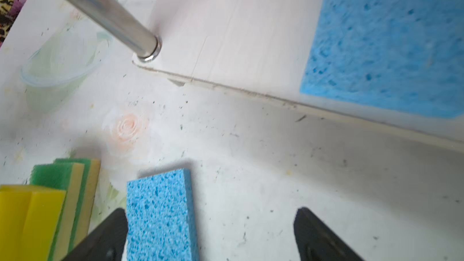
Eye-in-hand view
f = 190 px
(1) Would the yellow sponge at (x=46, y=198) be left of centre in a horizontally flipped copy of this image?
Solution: no
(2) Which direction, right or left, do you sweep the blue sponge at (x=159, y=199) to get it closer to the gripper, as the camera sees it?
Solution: right
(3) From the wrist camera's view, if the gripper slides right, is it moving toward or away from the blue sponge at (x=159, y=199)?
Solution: away from
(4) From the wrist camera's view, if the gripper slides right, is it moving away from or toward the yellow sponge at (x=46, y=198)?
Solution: away from
